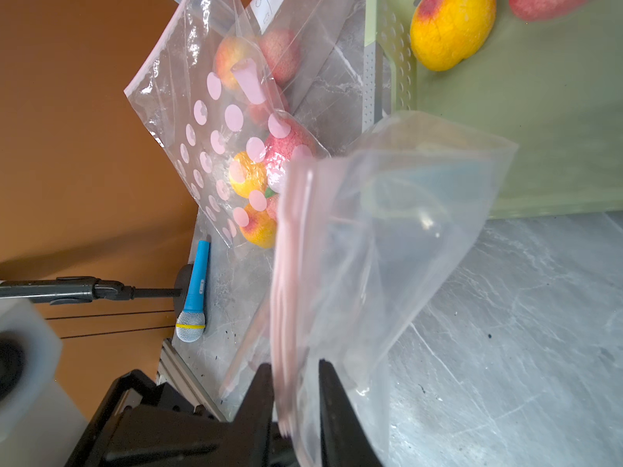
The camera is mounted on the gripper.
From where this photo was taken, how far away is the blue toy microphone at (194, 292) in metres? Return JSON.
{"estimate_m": 0.490}

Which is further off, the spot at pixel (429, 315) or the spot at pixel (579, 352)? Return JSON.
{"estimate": "spot at pixel (429, 315)"}

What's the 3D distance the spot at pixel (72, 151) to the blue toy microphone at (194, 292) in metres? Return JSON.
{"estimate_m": 0.323}

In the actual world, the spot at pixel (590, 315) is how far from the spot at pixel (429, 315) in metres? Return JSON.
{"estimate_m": 0.100}

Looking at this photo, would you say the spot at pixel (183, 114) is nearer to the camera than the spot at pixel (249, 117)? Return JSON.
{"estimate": false}

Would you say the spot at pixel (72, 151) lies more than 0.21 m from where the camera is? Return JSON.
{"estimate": true}

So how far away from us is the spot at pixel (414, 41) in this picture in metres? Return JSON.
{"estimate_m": 0.237}

